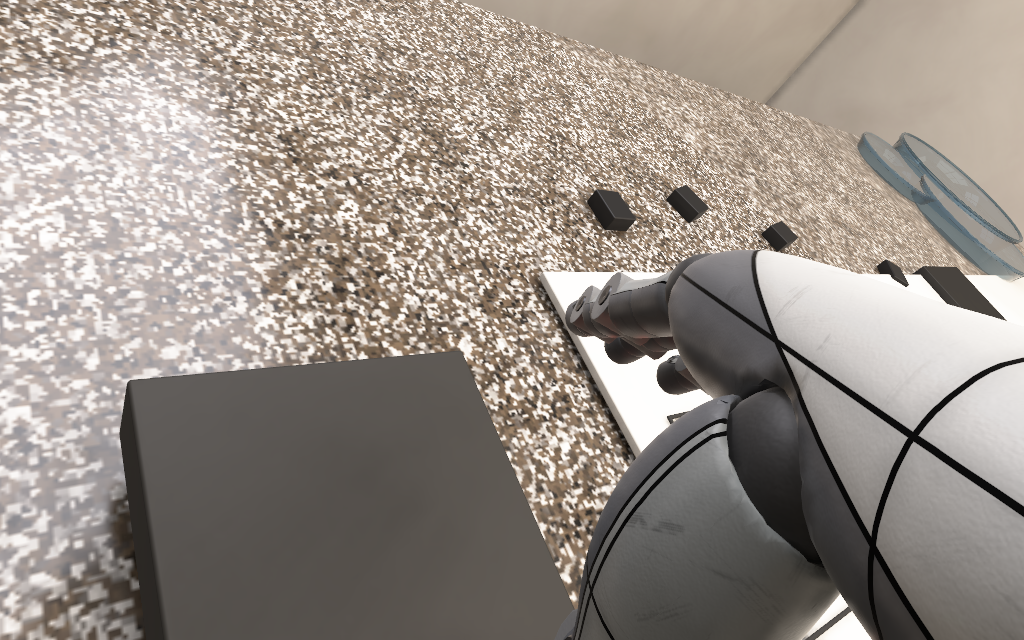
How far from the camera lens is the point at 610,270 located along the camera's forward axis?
0.683 meters

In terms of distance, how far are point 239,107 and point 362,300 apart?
22.2 centimetres

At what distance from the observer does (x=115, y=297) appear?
1.244 ft

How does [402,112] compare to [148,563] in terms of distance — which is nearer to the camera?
[148,563]

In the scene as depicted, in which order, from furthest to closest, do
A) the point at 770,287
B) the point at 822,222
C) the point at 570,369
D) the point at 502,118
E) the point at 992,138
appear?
the point at 992,138 → the point at 822,222 → the point at 502,118 → the point at 570,369 → the point at 770,287

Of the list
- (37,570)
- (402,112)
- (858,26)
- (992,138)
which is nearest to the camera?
(37,570)

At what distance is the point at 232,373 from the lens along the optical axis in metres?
0.300

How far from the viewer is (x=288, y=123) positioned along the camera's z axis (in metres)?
0.562

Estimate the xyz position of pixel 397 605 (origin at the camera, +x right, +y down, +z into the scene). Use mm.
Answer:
(-51, 126, 272)

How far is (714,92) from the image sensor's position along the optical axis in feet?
4.382

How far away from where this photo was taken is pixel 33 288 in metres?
0.358

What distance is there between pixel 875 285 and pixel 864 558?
44 mm

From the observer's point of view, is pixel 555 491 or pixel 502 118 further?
pixel 502 118

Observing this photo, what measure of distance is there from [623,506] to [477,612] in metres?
0.228

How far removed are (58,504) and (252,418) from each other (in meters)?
0.109

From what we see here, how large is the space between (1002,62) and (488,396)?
277.7 cm

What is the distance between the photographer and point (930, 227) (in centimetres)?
157.3

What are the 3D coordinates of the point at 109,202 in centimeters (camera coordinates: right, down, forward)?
(-27.4, -8.0, 41.8)

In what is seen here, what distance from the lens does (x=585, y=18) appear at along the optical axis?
7.027ft

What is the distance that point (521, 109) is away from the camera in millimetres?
817

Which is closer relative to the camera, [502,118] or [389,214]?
[389,214]

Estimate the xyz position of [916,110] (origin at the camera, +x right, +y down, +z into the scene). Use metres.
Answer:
(1.654, -0.857, 2.512)

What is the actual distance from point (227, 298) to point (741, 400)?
0.398 metres
